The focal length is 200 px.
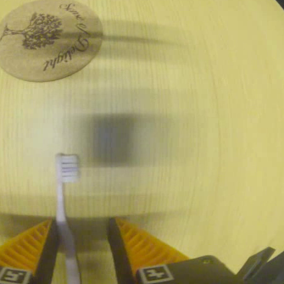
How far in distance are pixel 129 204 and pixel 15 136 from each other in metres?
0.105

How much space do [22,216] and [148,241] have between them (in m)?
0.096

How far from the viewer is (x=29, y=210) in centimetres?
12.2

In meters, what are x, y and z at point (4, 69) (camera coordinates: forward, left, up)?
(0.109, 0.098, 0.063)

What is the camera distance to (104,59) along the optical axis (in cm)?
13.9

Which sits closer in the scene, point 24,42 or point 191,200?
point 24,42

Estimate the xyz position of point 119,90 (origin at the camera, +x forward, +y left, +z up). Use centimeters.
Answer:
(14.2, 1.5, 4.3)

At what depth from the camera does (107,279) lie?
0.470ft

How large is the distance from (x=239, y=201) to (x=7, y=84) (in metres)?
0.249

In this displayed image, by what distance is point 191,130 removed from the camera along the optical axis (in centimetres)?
16.2

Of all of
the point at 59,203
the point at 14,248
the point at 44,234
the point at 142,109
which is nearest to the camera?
the point at 14,248

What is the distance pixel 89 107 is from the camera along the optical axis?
5.32 inches

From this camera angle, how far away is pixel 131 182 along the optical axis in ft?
0.479

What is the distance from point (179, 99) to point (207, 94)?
3.3cm

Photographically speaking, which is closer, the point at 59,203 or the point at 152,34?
the point at 59,203

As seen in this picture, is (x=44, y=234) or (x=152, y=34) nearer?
(x=44, y=234)

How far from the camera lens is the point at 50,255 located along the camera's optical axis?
9.0 centimetres

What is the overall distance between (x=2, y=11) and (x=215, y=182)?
0.876 feet

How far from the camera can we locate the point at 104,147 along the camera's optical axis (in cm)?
13.9

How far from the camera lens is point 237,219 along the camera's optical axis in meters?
0.186

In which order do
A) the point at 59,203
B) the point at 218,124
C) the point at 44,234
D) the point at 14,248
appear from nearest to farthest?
the point at 14,248 → the point at 44,234 → the point at 59,203 → the point at 218,124

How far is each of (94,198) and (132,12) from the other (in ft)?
0.611

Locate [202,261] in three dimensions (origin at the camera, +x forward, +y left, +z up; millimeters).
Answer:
(77, -35, -65)
